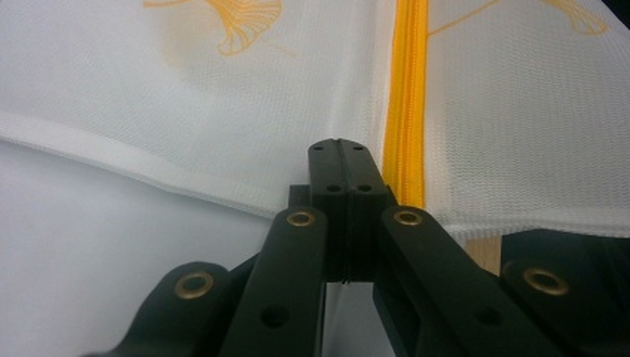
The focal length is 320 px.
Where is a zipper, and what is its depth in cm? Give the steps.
Position in the image: (407, 89)
Opposite edges: (389, 103), (423, 104)
Size in the image = sqrt((423 - 389)^2 + (104 - 103)^2) = 34 px
Real size: about 1.1 cm
Distance = focal length * real size / size in the image = 320 * 1.1 / 34 = 10.4 cm
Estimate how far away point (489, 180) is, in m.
0.098
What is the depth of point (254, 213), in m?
0.104
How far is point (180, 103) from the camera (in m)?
0.115
